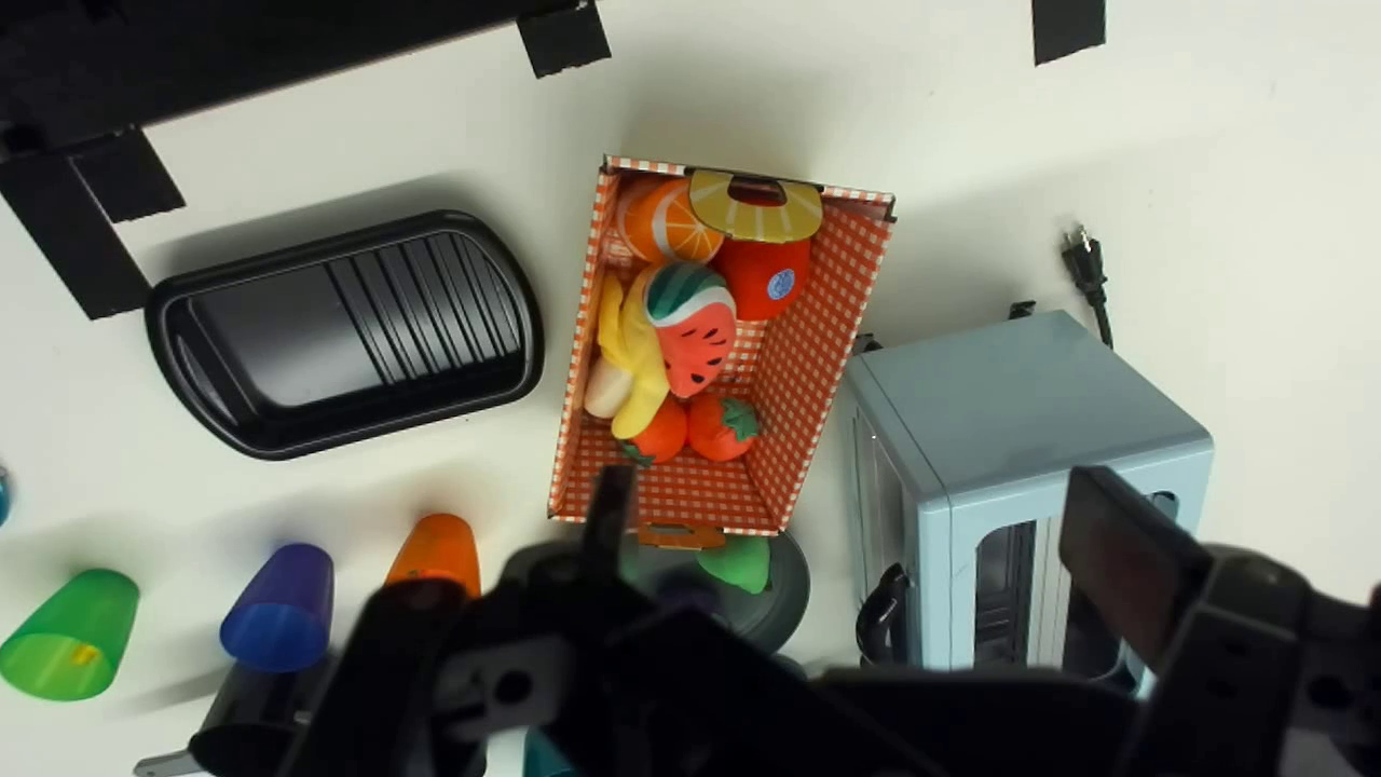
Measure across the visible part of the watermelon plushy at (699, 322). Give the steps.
Physical size ≈ 5.1 cm
Edge pixels: (657, 336), (735, 312)
Size in the image = sqrt((735 - 657)^2 + (336 - 312)^2) = 82 px
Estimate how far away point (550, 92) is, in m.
0.505
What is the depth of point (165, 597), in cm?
68.5
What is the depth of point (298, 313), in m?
0.560
